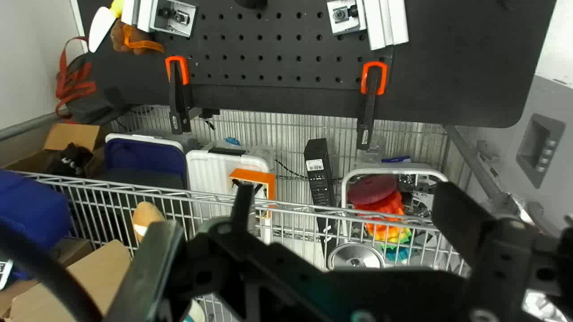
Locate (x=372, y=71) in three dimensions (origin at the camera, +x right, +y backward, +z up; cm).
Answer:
(10.3, -39.9, 11.0)

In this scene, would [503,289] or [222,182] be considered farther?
[222,182]

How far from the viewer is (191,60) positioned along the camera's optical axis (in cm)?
46.6

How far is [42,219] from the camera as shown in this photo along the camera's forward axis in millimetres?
685

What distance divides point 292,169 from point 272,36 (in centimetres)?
88.0

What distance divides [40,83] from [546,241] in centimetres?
147.3

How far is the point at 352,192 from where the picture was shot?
1.01m

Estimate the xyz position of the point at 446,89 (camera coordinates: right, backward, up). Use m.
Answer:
(0.196, -0.404, 0.090)

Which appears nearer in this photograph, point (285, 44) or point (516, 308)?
point (516, 308)

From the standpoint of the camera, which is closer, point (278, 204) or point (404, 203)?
point (278, 204)

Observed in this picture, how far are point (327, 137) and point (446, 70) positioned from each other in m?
0.79

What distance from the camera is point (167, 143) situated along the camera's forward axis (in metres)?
1.13

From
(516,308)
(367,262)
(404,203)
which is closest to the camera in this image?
(516,308)

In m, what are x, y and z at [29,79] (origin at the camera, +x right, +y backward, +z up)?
(-0.892, -1.137, 0.288)

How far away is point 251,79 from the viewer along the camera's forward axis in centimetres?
45.6

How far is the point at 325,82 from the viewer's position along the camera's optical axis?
43.3 centimetres

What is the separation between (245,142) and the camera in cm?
129.5

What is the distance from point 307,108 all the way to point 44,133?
4.099 feet

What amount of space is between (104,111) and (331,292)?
1.38m

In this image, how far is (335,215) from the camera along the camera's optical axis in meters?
0.57

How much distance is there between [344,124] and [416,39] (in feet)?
2.51

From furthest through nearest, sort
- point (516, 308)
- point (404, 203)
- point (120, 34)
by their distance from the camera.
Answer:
point (404, 203) > point (120, 34) > point (516, 308)

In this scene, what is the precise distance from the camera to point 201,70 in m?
0.47
